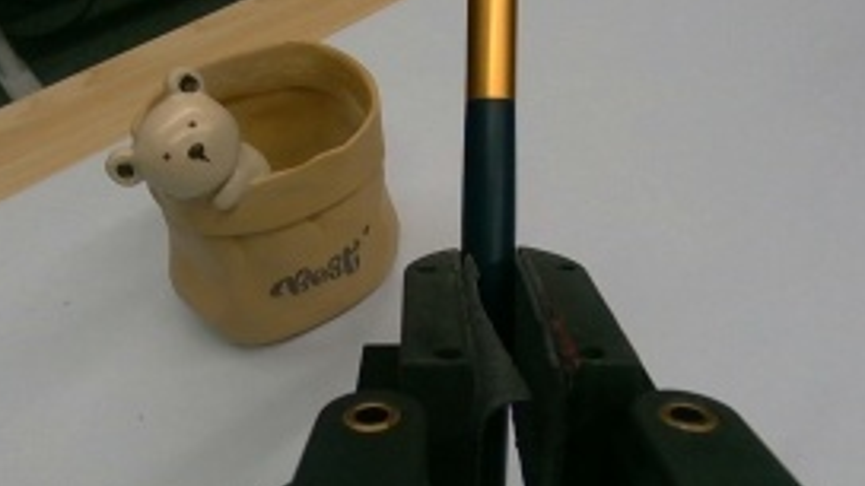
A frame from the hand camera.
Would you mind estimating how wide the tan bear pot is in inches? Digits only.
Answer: 3.2
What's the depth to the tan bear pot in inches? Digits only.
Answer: 7.9
